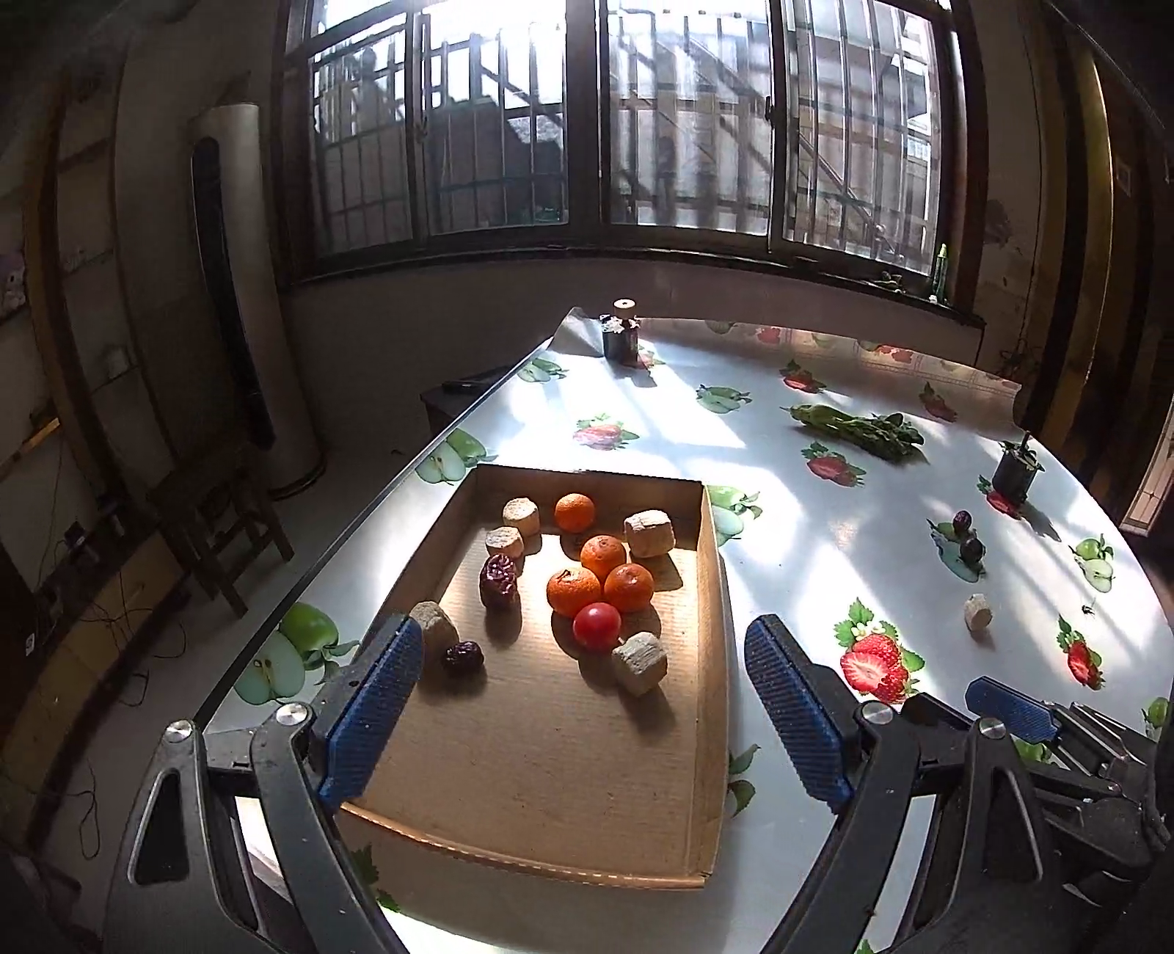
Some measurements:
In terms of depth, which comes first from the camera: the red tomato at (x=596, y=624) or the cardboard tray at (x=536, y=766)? cardboard tray
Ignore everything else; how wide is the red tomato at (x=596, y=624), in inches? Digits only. 1.1
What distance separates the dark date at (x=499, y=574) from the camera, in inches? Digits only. 11.8
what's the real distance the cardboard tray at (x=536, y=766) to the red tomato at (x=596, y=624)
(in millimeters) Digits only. 94
